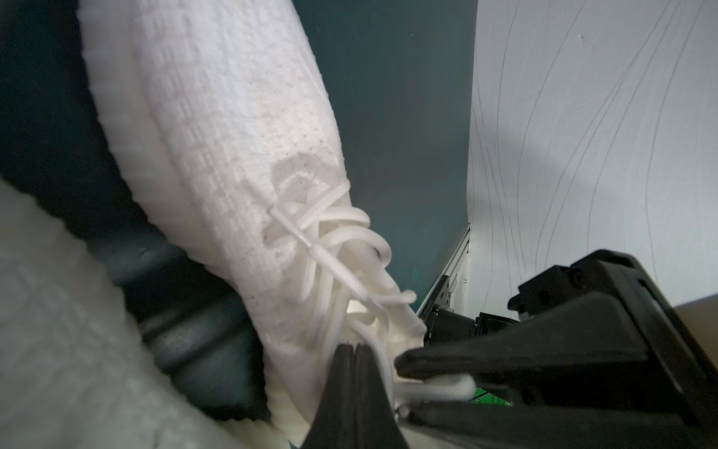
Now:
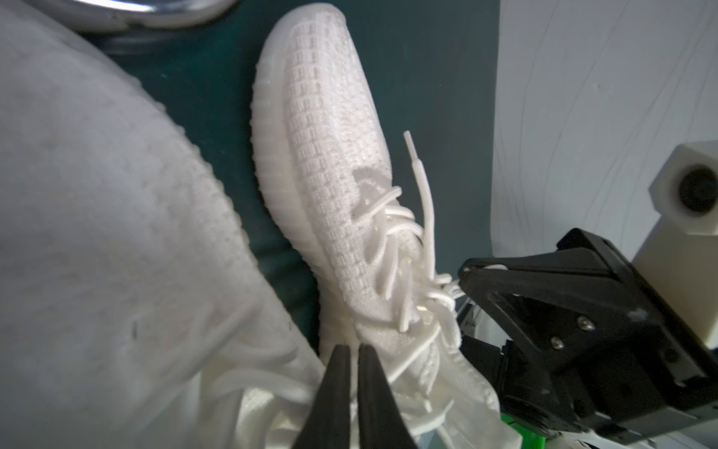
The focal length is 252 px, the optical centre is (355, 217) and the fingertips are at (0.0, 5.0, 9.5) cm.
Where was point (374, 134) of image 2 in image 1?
[310, 103]
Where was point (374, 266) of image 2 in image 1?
[301, 310]
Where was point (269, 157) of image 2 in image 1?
[130, 150]
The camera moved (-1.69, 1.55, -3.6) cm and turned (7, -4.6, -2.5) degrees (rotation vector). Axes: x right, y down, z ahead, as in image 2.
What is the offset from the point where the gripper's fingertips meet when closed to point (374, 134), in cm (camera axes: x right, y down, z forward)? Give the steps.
In image 1: (310, 103)
Lens distortion: small
Without the rotation = (310, 103) rotated by (-7, 4.6, 2.5) degrees = (336, 138)
Shift in x = 336 − 374 = -38 px
Pixels from centre = 336 − 355 = -19 px
Depth = (focal length × move right − pixels from centre × move ahead) / shift = (252 × (-1.69) − (-19) × (-3.6)) / (-38) = (-425.88 − 68.4) / (-38) = -494.28 / (-38) = 13.0 cm
Right of the camera ≈ 1.0 cm
Down from the camera ≈ -4.1 cm
From the fingertips = (right, down, depth) − fingertips = (1.0, -4.1, 13.0) − (0.0, 5.0, 9.5) = (1.0, -9.1, 3.5) cm
Is that point where the fingertips would close? no
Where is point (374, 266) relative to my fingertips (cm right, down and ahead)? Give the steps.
In image 1: (301, 310)
Lens distortion: small
Without the rotation = (301, 310) rotated by (-7, 4.6, 2.5) degrees = (315, 343)
Shift in y = 343 − 266 = 77 px
Pixels from centre = 343 − 217 = 126 px
Depth = (focal length × move down − pixels from centre × move ahead) / shift = (252 × 1.55 − 126 × (-3.6)) / 77 = (390.6 − (-453.6)) / 77 = 844.2 / 77 = 11.0 cm
Right of the camera ≈ 0.9 cm
Down from the camera ≈ 2.0 cm
From the fingertips = (right, down, depth) − fingertips = (0.9, 2.0, 11.0) − (0.0, 5.0, 9.5) = (0.9, -3.0, 1.5) cm
Is that point where the fingertips would close? no
